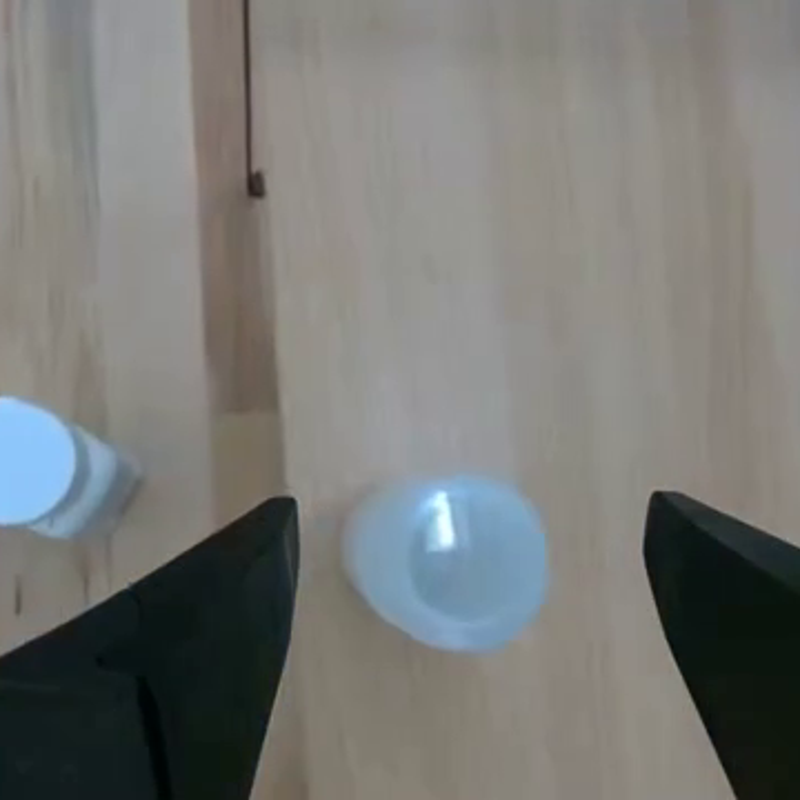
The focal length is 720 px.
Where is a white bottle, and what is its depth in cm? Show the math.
Position in the image: (38, 478)
Edges: (13, 526), (64, 422)
Size in the image = √((64 - 13)² + (526 - 422)²) = 116 px
Actual size ≈ 3.6 cm
Depth = focal length × actual size / size in the image = 720 × 3.6 / 116 = 22.3 cm
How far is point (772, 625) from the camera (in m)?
0.075
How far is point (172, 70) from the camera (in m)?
0.344
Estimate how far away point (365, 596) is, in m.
0.174
